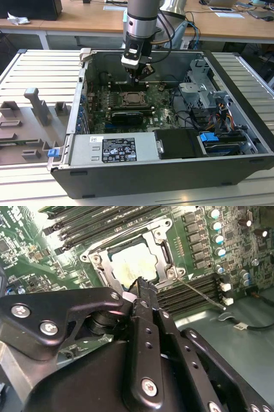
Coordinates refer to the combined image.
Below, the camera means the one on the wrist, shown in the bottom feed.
> Between the point at 261,358 and the point at 223,390, how far is it?
A. 110 millimeters
B. 54 millimeters
A
> Checking: how far is the point at 196,237 from my camera right now?
A. 24 millimeters
B. 99 millimeters
C. 49 millimeters
D. 199 millimeters
D
> From this vantage point, how far off is the point at 261,358?
A. 183 millimeters
B. 754 millimeters
C. 371 millimeters
D. 90 millimeters
A
> Let me know the depth of the point at 186,242.
A. 97 millimeters
B. 208 millimeters
C. 45 millimeters
D. 445 millimeters
B
> What's the depth of the point at 45,305 in this frame?
A. 77 millimeters
B. 42 millimeters
C. 12 millimeters
D. 23 millimeters
A
